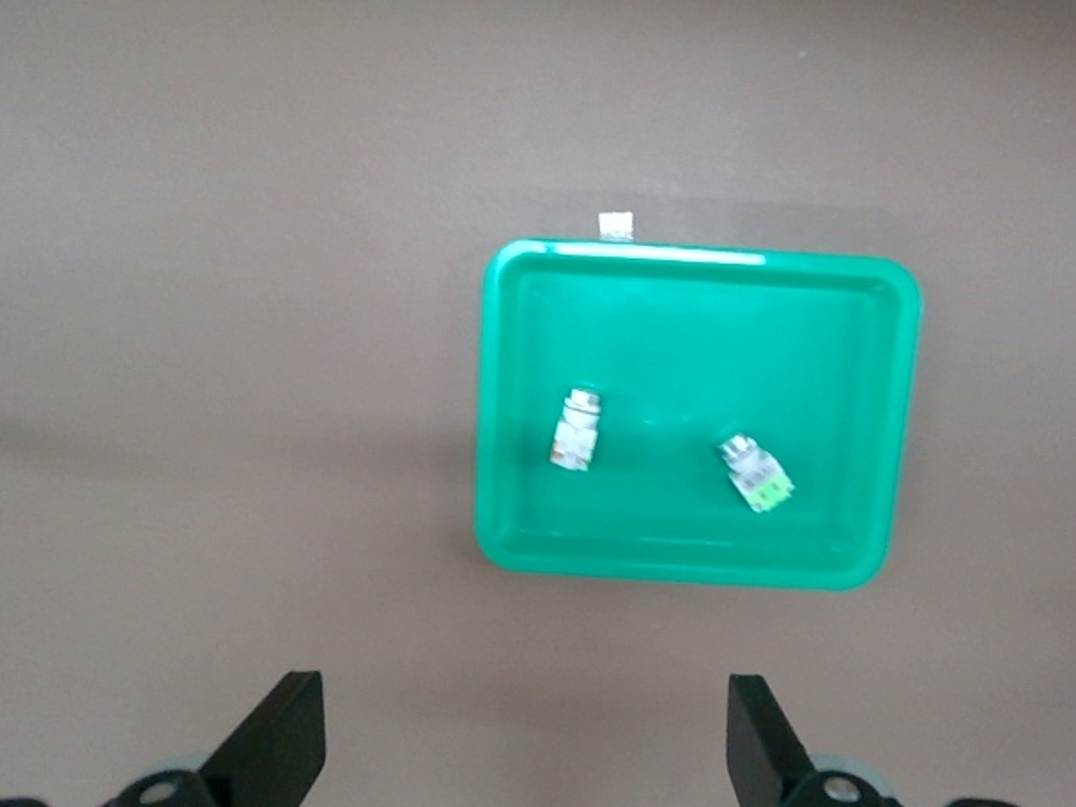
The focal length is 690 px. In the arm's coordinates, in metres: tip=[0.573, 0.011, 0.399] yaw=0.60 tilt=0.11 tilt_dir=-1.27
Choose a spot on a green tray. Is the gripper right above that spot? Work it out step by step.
Green tray: pixel (708, 337)
Going straight down, the gripper lands at: (575, 415)
Error right in the image ≈ 0.107 m
Error up in the image ≈ 0.058 m
Image right, in the arm's axes = (cos(yaw), sin(yaw)) = (cos(0.60), sin(0.60)) = (0.825, 0.565)
Image up, in the arm's axes = (-sin(yaw), cos(yaw)) = (-0.565, 0.825)
Move = error right * image right + error up * image up = 0.107 * (0.825, 0.565) + 0.058 * (-0.565, 0.825) = (0.056, 0.108) m
Target = tip + move = (0.573, 0.011) + (0.056, 0.108) = (0.629, 0.119) m
Length of the move = sqrt(0.056^2 + 0.108^2) = 0.122 m
Lined up (within 0.02 m)? 0.122 >= 0.02, so no
